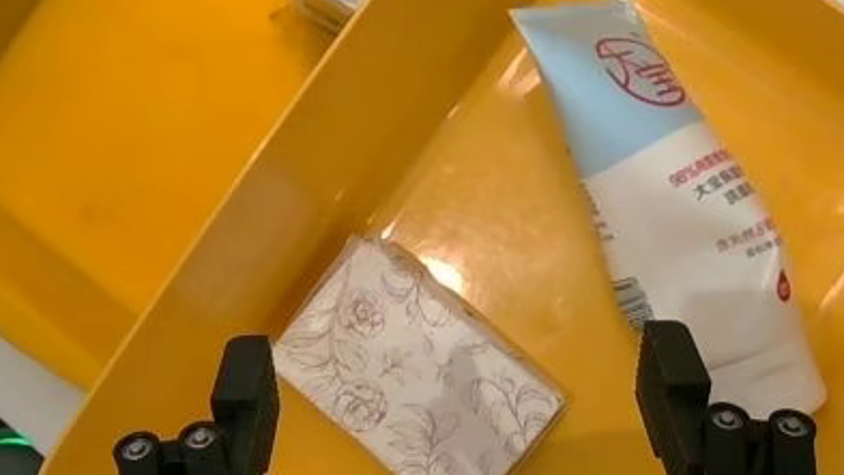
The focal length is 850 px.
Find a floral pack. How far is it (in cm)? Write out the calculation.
Pixel: (415, 383)
Opposite edges: (316, 288), (517, 466)
Apparent size = √((517 − 316)² + (466 − 288)²) = 268 px
Physical size ≈ 10.0 cm
Depth = focal length × physical size ÷ apparent size = 850 × 10.0 ÷ 268 = 31.7 cm
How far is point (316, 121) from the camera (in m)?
0.247
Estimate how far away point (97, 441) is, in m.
0.243
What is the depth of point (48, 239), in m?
0.374
